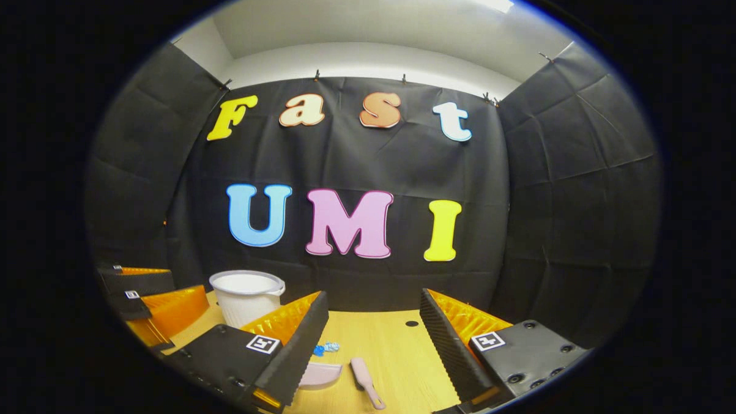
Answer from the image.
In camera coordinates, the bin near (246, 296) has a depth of 342 millimetres.
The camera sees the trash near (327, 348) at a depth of 413 millimetres.
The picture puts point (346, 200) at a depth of 765 millimetres.
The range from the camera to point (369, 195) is 774 millimetres.
